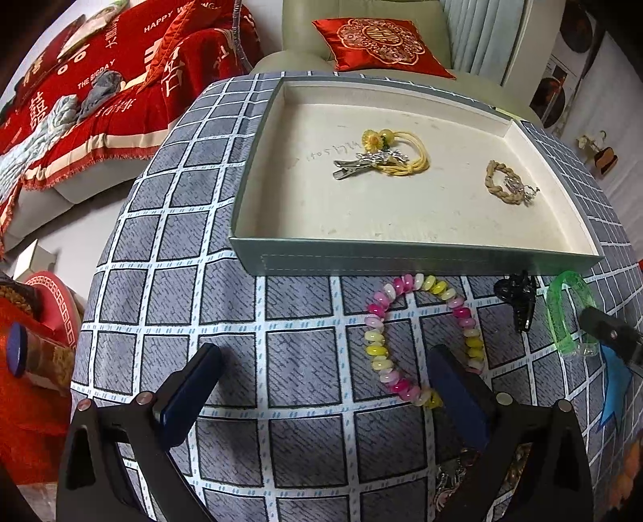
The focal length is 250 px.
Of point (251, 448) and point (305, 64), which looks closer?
point (251, 448)

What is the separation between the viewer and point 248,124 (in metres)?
0.203

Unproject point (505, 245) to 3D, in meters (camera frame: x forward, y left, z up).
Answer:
(0.144, -0.131, 0.021)

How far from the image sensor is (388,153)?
166 millimetres

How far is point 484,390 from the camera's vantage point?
6.7cm

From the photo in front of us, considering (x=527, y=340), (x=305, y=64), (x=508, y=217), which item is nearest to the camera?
(x=527, y=340)

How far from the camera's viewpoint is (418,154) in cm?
18.1

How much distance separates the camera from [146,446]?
0.041 metres

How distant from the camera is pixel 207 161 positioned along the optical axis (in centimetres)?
17.4

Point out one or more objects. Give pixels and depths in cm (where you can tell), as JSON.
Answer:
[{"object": "tray", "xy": [402, 257], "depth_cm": 11.2}, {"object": "cushion", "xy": [378, 44]}, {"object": "bead bracelet", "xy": [378, 349]}]

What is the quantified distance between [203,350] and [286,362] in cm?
3.9

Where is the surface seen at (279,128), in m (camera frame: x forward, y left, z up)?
(0.188, 0.039, 0.128)

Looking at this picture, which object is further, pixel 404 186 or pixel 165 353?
pixel 404 186

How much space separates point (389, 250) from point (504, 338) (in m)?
0.094

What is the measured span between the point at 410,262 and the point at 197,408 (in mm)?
115

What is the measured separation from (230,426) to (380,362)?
0.078m

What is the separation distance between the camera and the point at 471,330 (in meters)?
0.116

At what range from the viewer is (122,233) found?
13.8cm
